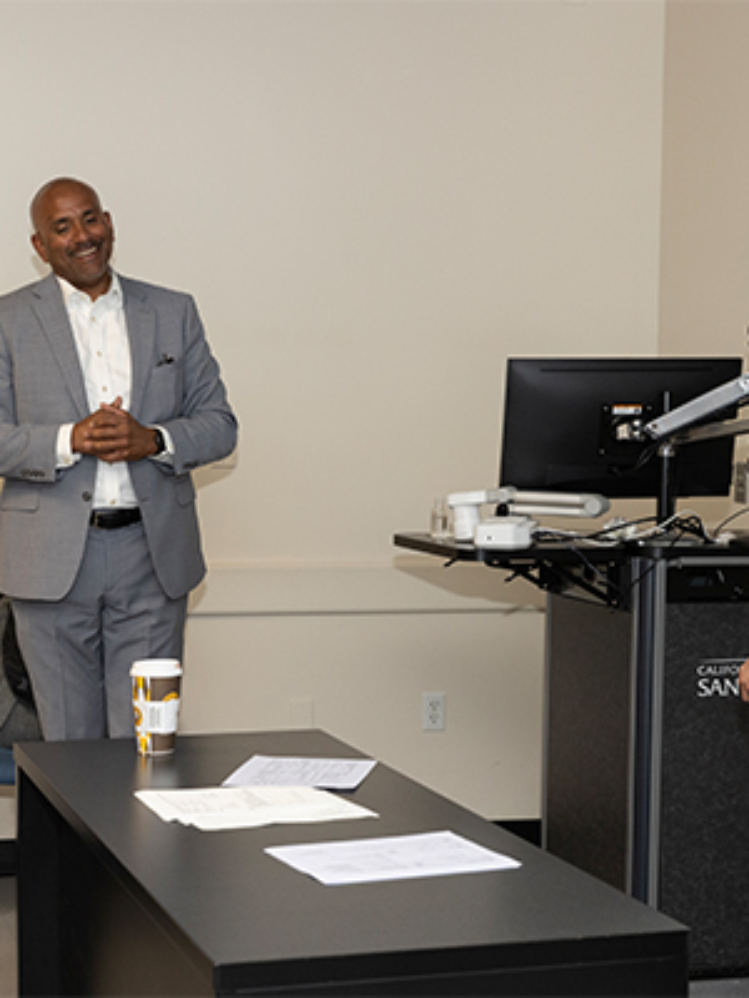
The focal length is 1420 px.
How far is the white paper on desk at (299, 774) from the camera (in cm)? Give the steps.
Endpoints: (233, 771), (369, 774)
Real span ≈ 20.0 cm
Apparent span = √((369 − 233)² + (774 − 771)²) = 136 px
Distance from the camera = focal length × real span ÷ apparent span = 1420 × 20.0 ÷ 136 = 208.8 cm
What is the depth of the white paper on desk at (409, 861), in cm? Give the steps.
Endpoints: (266, 850), (520, 866)
Real span ≈ 29.2 cm
Apparent span = √((520 − 266)² + (866 − 850)²) = 255 px
Distance from the camera = focal length × real span ÷ apparent span = 1420 × 29.2 ÷ 255 = 162.6 cm
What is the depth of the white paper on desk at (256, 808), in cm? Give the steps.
Endpoints: (150, 811), (358, 804)
Real span ≈ 27.6 cm
Apparent span = √((358 − 150)² + (811 − 804)²) = 208 px
Distance from the camera = focal length × real span ÷ apparent span = 1420 × 27.6 ÷ 208 = 188.4 cm
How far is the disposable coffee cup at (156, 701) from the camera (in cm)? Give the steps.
Endpoints: (156, 658), (156, 756)
Real span ≈ 15.2 cm
Apparent span = 756 − 658 = 98 px
Distance from the camera = focal length × real span ÷ apparent span = 1420 × 15.2 ÷ 98 = 220.2 cm
